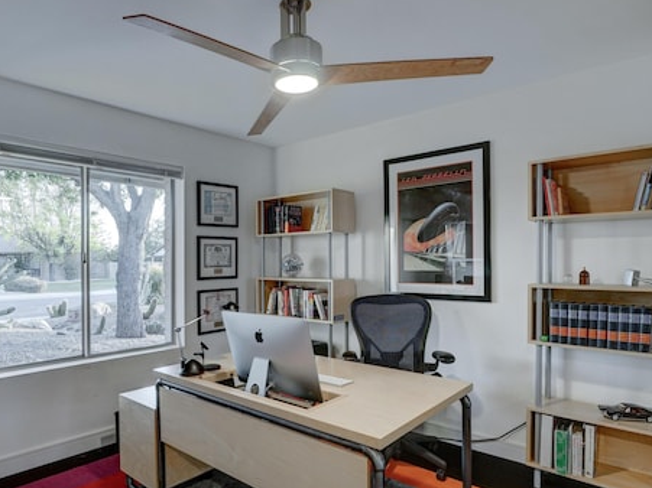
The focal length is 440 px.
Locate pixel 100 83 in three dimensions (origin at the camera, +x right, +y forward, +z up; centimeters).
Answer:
(-142, 269, 101)

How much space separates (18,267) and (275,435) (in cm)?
215

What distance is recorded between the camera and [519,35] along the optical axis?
2350mm

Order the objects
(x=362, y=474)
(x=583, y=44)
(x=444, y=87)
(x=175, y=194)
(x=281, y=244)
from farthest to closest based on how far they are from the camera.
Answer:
1. (x=281, y=244)
2. (x=175, y=194)
3. (x=444, y=87)
4. (x=583, y=44)
5. (x=362, y=474)

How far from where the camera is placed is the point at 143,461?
2.29m

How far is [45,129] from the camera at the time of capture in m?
2.77

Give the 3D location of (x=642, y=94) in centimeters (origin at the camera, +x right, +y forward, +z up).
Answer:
(173, 266, 82)

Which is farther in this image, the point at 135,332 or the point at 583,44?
the point at 135,332

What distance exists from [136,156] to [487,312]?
9.16 feet

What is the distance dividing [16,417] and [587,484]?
3418 mm

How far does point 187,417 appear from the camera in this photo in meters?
2.06

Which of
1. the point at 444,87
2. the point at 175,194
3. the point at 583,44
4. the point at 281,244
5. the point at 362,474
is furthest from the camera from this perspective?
the point at 281,244

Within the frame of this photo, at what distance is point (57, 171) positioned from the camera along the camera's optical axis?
2.91 metres

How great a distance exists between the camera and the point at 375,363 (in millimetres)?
2989

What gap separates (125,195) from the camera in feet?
10.8

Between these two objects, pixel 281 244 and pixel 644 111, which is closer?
pixel 644 111

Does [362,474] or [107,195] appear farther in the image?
[107,195]

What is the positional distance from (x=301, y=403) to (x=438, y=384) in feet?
2.15

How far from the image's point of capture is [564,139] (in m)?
2.89

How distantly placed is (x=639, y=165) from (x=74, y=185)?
3517mm

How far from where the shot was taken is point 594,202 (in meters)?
2.74

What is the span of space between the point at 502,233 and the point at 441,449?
1.56m

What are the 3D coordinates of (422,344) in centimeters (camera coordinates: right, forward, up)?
(60, 284, -64)
